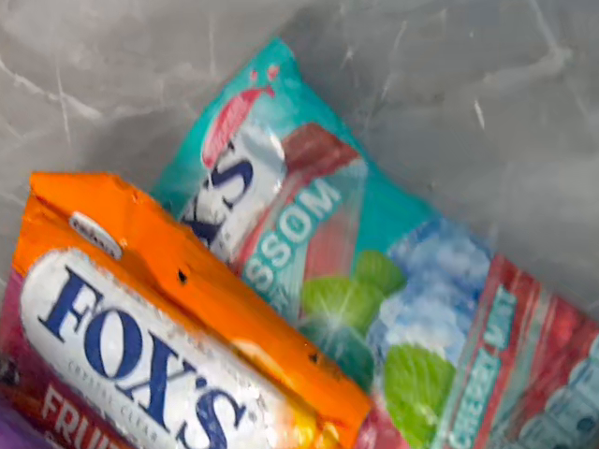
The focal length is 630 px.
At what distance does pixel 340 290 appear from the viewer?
171 mm

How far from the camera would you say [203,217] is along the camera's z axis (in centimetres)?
19.6

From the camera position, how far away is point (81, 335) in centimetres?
18.5

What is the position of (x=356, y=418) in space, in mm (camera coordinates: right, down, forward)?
(13, 45, 153)

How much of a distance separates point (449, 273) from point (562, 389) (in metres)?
0.037

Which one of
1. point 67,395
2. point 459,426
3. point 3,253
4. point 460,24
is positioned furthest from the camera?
point 3,253

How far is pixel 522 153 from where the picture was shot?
0.196 metres

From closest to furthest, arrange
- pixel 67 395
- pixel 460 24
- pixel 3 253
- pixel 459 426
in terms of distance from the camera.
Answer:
pixel 459 426
pixel 67 395
pixel 460 24
pixel 3 253

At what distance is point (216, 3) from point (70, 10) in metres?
0.068

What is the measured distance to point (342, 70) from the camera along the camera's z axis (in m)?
0.218

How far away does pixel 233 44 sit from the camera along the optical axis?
233 millimetres

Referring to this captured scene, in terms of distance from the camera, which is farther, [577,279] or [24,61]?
[24,61]

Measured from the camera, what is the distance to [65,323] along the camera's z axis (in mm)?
188

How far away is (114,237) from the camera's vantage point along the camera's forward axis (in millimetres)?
197

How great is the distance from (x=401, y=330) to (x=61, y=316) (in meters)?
0.103

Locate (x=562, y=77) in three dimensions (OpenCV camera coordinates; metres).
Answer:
(0.075, -0.039, 0.196)

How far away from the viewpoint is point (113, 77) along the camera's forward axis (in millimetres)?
249

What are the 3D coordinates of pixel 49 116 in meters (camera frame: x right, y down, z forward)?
(-0.105, -0.041, 0.257)

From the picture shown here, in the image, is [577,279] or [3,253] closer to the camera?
[577,279]

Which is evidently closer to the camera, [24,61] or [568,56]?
[568,56]

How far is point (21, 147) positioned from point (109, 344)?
4.66 inches

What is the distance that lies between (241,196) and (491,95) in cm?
8.1

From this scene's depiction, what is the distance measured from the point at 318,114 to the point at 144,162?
0.079m
